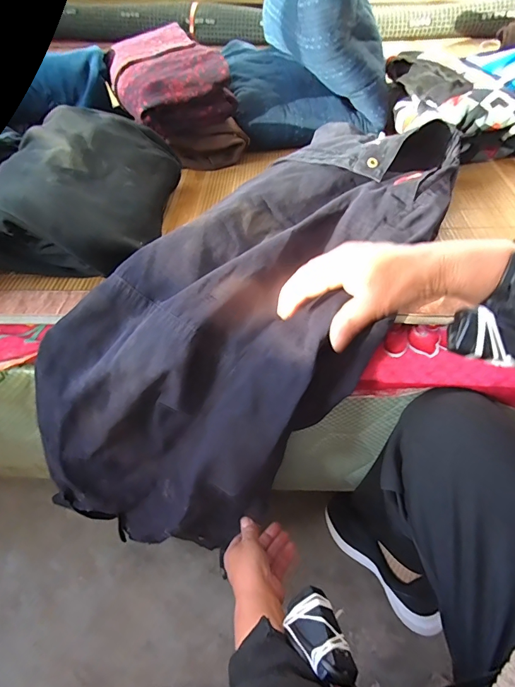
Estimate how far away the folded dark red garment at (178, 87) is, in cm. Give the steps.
Edge pixels: (169, 23), (213, 170)
Physical size ≈ 26.6 cm
Size in pixels = √((213 - 169)² + (170 - 23)²) = 153 px
Focal length ≈ 380 px
Depth = focal length × physical size / size in pixels = 380 × 26.6 / 153 = 66.1 cm
